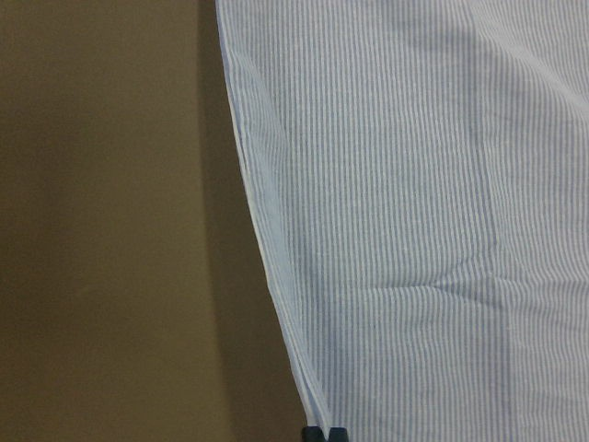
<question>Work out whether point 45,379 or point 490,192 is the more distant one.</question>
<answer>The farther one is point 490,192.</answer>
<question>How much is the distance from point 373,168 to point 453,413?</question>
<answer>Roughly 116 millimetres in a straight line.</answer>
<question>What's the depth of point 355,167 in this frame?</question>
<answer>204 millimetres, roughly.</answer>
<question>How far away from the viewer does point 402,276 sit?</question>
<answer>Depth: 197 millimetres.</answer>
